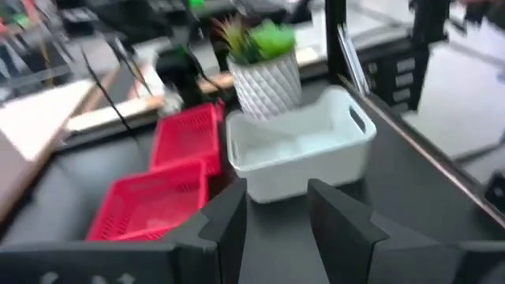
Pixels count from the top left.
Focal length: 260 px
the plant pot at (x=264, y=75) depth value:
44.7cm
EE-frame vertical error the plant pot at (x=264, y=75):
up 1.6cm
